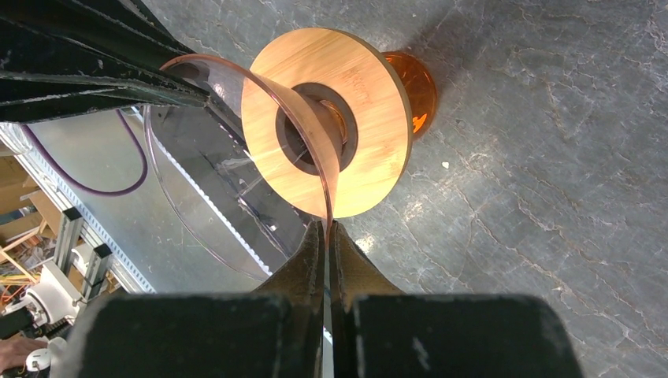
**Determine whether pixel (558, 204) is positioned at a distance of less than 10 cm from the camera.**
no

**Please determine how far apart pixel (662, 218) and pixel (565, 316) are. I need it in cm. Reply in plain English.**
Around 12.4 cm.

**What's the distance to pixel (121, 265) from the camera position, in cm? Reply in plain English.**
Looks like 75.0 cm.

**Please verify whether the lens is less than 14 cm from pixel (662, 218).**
no

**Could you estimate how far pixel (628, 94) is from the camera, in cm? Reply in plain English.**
24.3 cm, roughly.

